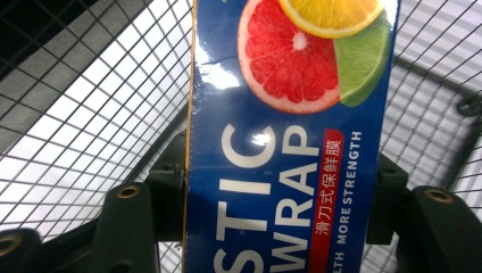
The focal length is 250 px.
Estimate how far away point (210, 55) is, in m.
0.06
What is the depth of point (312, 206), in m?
0.06
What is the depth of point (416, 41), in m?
0.21
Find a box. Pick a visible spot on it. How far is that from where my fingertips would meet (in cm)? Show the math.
Where the fingertips would meet: pixel (260, 150), depth ≈ 11.2 cm
Box: pixel (290, 77), depth ≈ 5.6 cm
Forward = object depth - fingertip depth = 5.6 - 11.2 = -5.6 cm
Right of the fingertips ≈ 0.2 cm
Down from the fingertips ≈ -2.0 cm
Distance = √(forward² + right² + down²) = √((-5.6)² + 0.2² + (-2.0)²) = 5.9 cm
